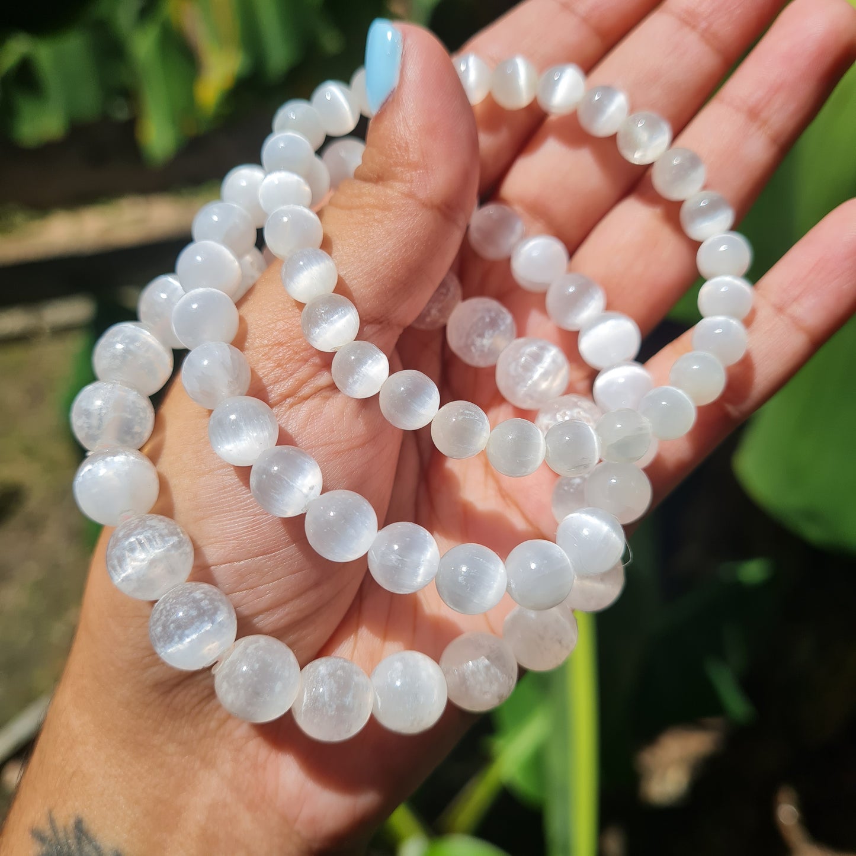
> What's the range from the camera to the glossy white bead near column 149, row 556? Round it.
roughly 5 in
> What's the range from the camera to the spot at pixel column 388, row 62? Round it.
roughly 6 in
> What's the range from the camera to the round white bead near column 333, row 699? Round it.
roughly 5 in
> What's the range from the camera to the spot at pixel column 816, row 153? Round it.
roughly 7 in
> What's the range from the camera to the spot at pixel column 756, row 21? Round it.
roughly 7 in
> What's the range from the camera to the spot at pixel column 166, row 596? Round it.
roughly 5 in
